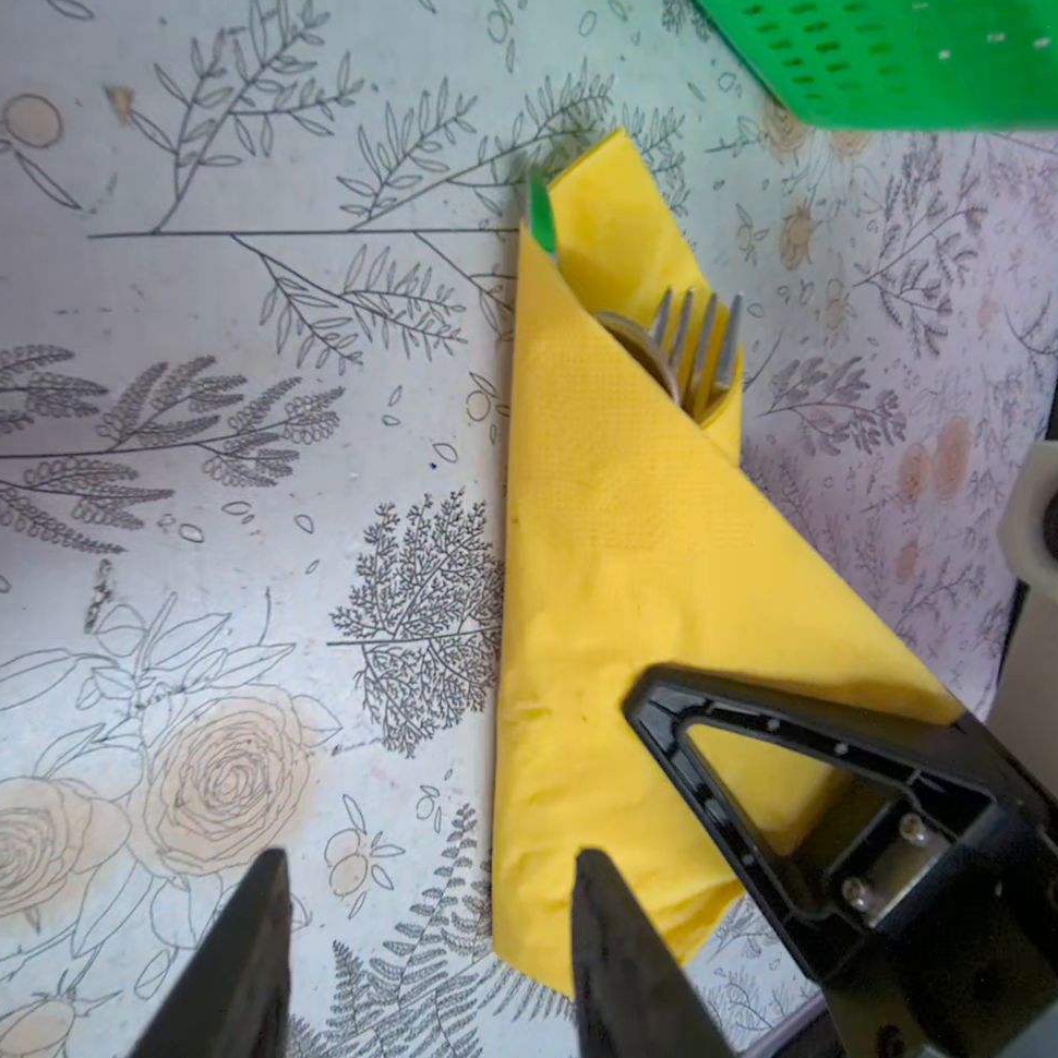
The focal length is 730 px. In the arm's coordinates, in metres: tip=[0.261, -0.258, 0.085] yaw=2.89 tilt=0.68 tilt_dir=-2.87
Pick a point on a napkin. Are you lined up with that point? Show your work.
Napkin: at (621, 553)
Going straight down, the gripper lands at: (220, 681)
Offset right in the picture ≈ 0.085 m
Offset up in the picture ≈ 0.021 m
Picture right, in the arm's axes = (cos(yaw), sin(yaw)) = (cos(2.89), sin(2.89)) = (-0.969, 0.249)
Picture up, in the arm's axes = (-sin(yaw), cos(yaw)) = (-0.249, -0.969)
Move = offset right × picture right + offset up × picture up = 0.085 × (-0.969, 0.249) + 0.021 × (-0.249, -0.969) = (-0.088, 0.001) m
Target = tip + move = (0.261, -0.258) + (-0.088, 0.001) = (0.173, -0.257) m
Distance to move = √((-0.088)² + 0.001²) = 0.088 m
Lined up (within 0.02 m)? 0.088 ≥ 0.02, so no
